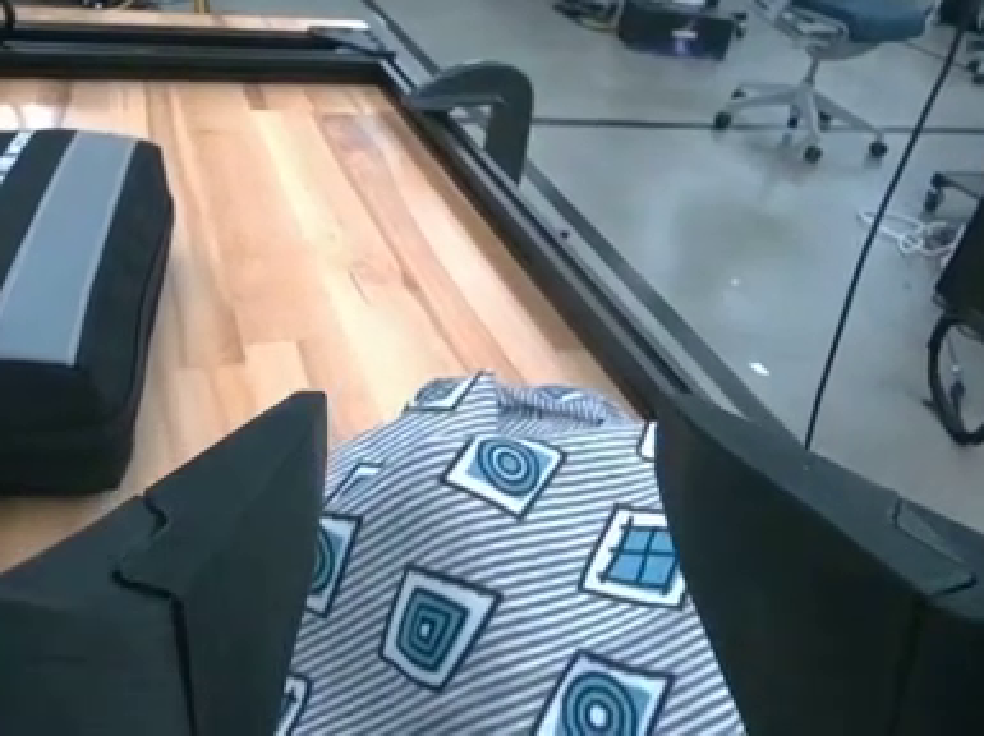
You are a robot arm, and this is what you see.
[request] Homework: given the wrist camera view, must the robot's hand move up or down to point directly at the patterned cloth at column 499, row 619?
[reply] down
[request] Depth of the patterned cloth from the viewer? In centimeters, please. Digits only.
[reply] 12.3
